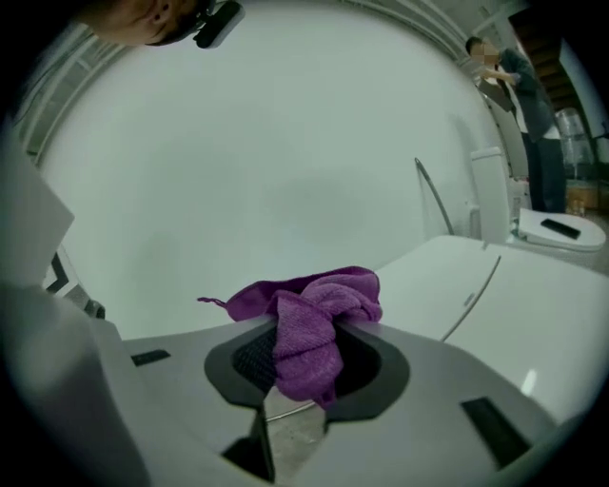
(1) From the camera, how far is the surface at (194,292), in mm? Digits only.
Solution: 432
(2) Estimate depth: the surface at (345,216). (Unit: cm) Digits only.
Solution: 50.4
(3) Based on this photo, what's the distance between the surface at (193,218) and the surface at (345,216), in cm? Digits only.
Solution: 52.6
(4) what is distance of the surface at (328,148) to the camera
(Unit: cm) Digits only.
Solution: 45.8
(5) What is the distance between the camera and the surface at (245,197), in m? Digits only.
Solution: 0.431
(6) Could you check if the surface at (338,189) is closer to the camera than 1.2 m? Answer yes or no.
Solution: yes
